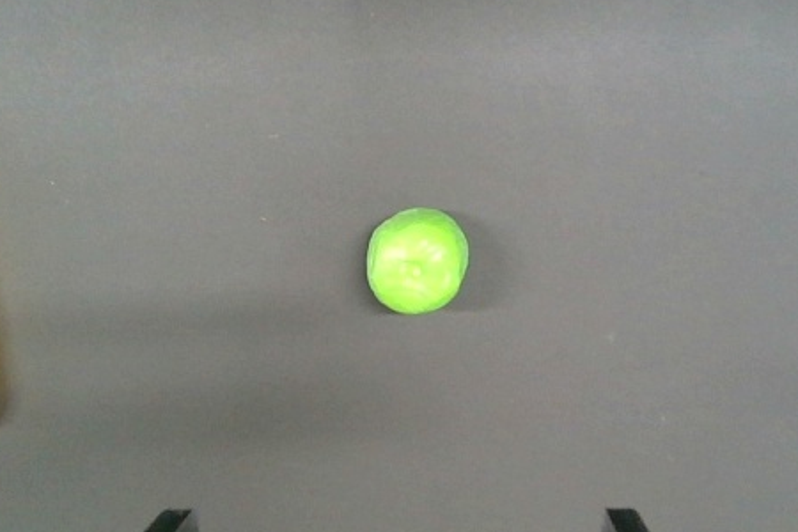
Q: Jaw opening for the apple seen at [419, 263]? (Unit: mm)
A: I'd say 73 millimeters.
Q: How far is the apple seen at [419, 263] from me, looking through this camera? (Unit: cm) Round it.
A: Around 47 centimeters.
